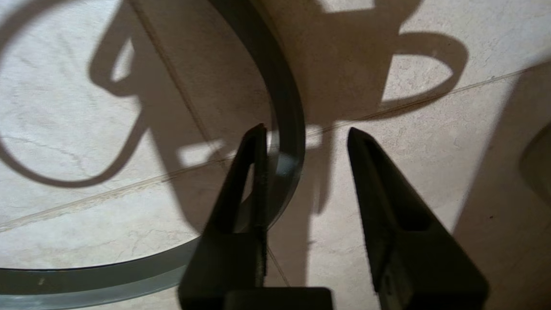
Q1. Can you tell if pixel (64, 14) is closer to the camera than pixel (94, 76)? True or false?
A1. True.

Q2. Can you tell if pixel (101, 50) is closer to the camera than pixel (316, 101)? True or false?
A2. True.

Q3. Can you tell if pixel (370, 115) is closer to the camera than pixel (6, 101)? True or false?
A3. False.

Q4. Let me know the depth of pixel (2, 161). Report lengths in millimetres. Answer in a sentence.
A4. Its depth is about 145 millimeters.

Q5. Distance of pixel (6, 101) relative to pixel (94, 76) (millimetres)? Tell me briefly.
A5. About 35 millimeters apart.

